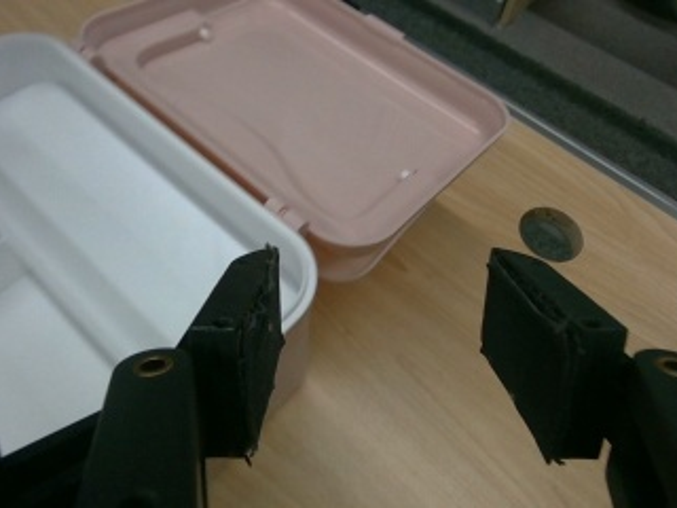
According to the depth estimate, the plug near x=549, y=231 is 0.357 meters from the camera.
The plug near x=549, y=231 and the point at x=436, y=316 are 0.124 meters apart.
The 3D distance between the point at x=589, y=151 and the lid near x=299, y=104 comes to 1.132 meters.
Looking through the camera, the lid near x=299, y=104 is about 0.279 meters away.
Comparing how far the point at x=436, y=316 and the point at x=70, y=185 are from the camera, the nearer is the point at x=70, y=185.
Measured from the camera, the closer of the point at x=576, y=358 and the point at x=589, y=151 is the point at x=576, y=358.
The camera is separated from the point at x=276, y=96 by 0.281 meters.
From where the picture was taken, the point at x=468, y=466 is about 0.265 meters away.
